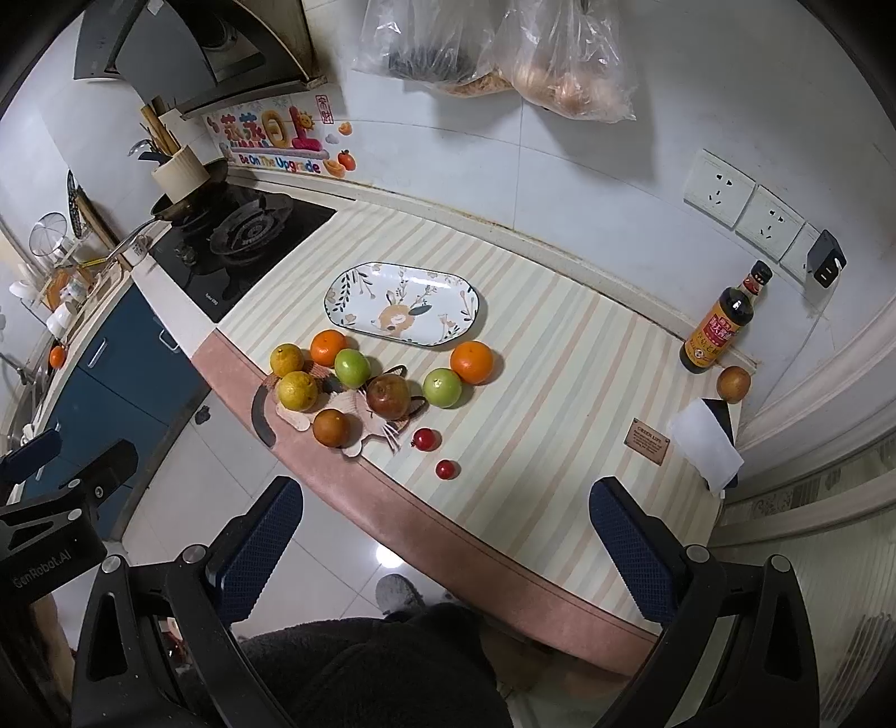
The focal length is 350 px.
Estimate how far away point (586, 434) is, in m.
0.480
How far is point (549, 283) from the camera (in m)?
0.614
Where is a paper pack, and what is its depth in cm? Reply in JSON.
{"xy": [708, 442], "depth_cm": 43.7}
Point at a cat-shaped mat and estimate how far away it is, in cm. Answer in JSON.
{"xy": [351, 409], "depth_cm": 52.4}
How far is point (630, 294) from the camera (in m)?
0.557
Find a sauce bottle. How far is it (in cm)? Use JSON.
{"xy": [722, 322], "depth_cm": 39.7}
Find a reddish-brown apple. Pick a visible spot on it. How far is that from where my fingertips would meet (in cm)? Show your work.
Where the fingertips would meet: at (448, 476), depth: about 12.9 cm
Reddish-brown apple: at (388, 396), depth: about 47.3 cm
Ahead = object depth - fingertip depth = 47.3 - 12.9 = 34.4 cm
Right of the fingertips: about -7.9 cm
Down from the fingertips: about -1.5 cm
Distance = sqrt(ahead^2 + right^2 + down^2) = sqrt(34.4^2 + (-7.9)^2 + (-1.5)^2) = 35.3 cm
